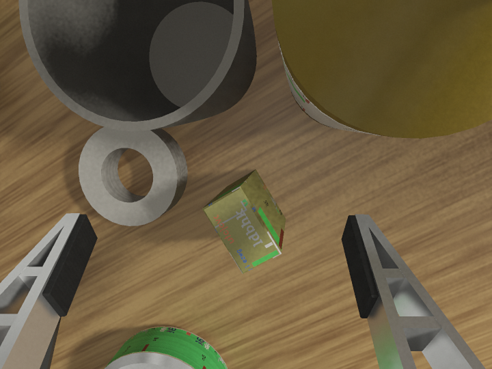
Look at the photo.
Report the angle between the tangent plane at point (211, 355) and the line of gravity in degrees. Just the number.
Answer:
0
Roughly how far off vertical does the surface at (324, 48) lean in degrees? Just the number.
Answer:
32
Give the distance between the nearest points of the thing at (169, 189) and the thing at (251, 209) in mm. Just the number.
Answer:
26
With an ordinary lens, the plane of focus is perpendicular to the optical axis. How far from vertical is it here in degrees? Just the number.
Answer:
77
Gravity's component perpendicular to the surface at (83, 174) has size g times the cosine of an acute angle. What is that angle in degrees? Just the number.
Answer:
0
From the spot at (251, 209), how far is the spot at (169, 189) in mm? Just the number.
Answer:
66
